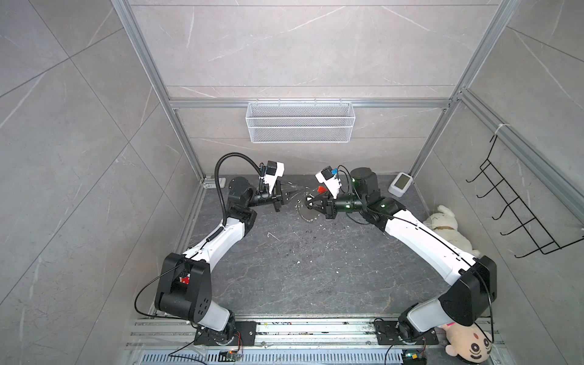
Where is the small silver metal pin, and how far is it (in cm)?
(269, 233), 100.2 cm
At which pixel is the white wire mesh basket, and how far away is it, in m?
(265, 124), 0.963 m
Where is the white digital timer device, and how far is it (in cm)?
(398, 187), 112.4 cm
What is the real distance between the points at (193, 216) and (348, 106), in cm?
87.9
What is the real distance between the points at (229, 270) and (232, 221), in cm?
38.0
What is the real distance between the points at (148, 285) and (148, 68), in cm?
80.3
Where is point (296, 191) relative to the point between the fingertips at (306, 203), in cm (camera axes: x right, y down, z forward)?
-3.3, -3.7, -2.5
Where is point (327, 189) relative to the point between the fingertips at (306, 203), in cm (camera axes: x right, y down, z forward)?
6.0, -4.4, -7.2
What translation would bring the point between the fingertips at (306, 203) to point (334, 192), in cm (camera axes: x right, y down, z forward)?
8.0, -3.4, -6.9
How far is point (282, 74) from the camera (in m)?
0.86
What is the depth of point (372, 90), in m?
0.92
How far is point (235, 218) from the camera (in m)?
0.62
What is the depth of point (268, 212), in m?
1.08
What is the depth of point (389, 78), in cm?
88.4
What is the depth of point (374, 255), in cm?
93.9
